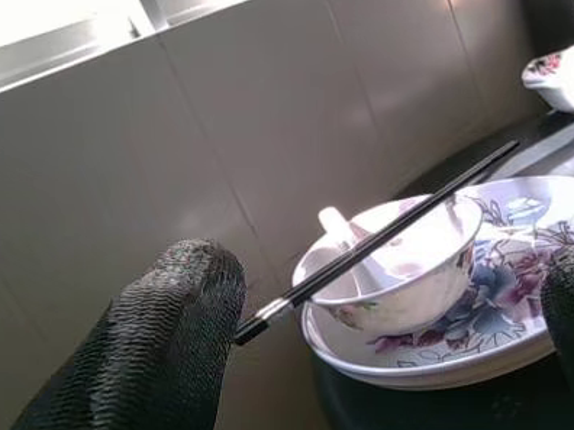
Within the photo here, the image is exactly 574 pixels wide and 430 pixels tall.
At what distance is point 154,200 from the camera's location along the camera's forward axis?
0.488 meters

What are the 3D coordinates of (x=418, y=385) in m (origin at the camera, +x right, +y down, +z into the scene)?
(0.066, 0.087, 0.294)

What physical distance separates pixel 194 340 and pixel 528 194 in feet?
1.263

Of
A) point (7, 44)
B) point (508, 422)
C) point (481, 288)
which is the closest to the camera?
point (508, 422)

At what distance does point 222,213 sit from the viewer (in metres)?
0.524

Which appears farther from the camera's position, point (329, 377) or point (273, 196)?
point (273, 196)

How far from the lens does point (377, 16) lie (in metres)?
0.644

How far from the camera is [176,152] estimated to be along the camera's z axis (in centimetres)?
49.9

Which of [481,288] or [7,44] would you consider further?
[7,44]

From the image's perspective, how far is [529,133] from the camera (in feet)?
2.089

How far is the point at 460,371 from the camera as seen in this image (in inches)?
10.82

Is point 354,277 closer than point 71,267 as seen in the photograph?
Yes

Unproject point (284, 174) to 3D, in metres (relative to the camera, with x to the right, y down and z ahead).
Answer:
(-0.001, -0.038, 0.564)

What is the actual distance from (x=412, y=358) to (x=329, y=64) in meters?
0.351

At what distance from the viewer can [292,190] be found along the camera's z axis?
1.869ft

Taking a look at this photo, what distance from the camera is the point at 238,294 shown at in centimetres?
10.0

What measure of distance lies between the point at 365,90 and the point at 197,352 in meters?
0.580

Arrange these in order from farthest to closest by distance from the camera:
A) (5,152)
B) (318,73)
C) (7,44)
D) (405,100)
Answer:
(405,100) > (318,73) > (7,44) > (5,152)

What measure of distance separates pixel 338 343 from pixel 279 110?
26.8 centimetres

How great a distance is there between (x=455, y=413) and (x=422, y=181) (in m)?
0.387

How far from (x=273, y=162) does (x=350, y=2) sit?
0.675 ft

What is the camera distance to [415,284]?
0.320 metres

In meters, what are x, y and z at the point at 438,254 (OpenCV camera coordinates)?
(0.104, 0.027, 0.396)
